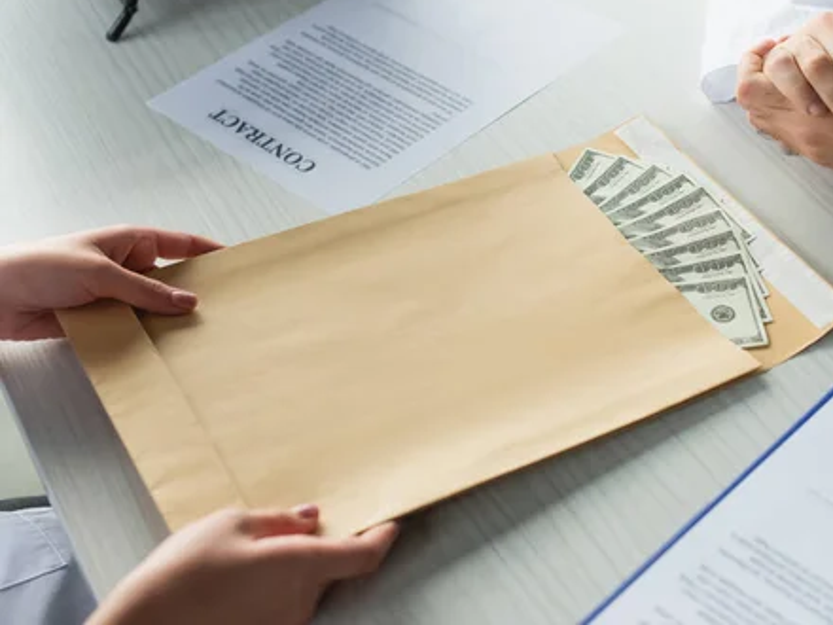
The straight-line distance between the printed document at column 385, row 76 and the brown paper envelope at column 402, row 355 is 243 mm.
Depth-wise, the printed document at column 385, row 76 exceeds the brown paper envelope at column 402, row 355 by 189 mm.
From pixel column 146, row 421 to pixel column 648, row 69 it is 369 mm.
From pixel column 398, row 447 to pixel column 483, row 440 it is 39 mm.
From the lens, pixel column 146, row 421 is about 807 mm away.
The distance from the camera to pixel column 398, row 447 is 804 mm.
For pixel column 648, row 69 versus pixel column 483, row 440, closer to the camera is pixel column 483, row 440.
